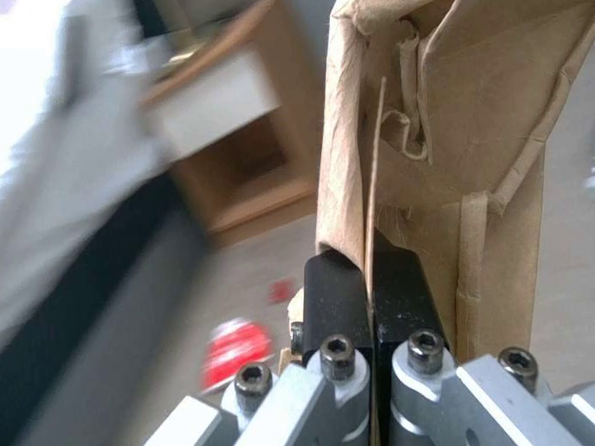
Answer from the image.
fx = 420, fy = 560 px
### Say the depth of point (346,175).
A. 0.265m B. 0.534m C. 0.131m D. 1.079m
C

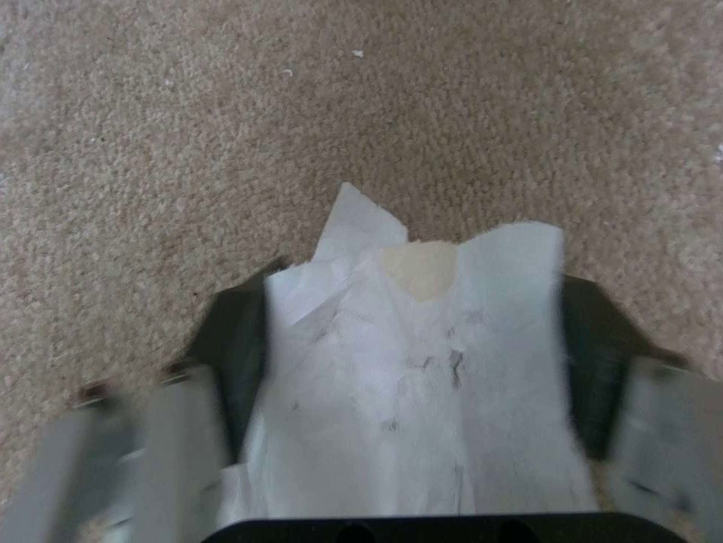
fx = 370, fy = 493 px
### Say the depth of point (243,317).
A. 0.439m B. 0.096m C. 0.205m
B

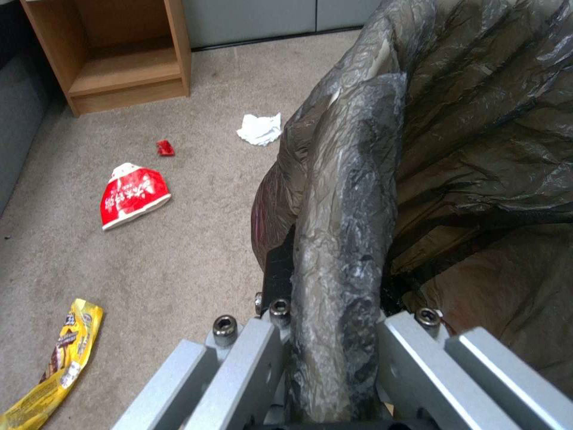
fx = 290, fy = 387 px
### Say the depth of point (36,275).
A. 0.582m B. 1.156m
A

